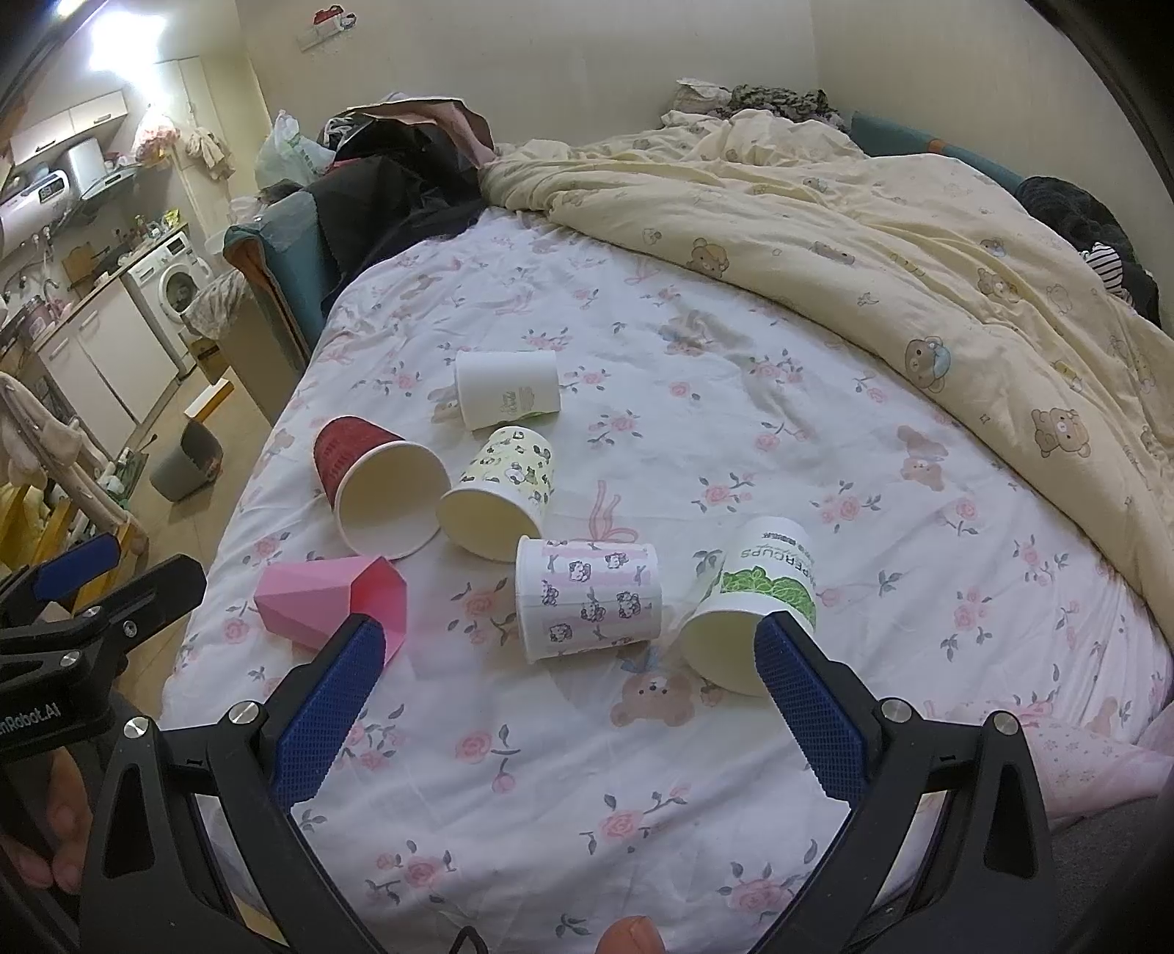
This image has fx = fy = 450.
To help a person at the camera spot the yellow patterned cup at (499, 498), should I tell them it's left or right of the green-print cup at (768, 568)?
left
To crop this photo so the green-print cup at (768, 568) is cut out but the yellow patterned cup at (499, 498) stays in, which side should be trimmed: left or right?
right
